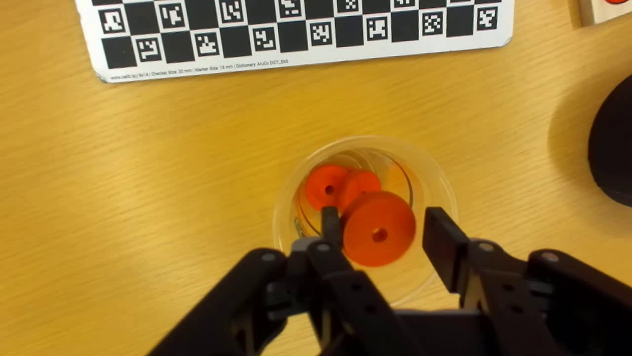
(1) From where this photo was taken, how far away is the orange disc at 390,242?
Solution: 170 mm
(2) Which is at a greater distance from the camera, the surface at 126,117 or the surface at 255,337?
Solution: The surface at 126,117
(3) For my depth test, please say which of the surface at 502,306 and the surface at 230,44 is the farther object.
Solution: The surface at 230,44
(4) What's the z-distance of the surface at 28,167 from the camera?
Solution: 271 mm
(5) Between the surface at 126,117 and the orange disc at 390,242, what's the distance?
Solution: 214 mm
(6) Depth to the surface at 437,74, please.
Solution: 272 mm
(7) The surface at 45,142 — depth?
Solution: 268 mm
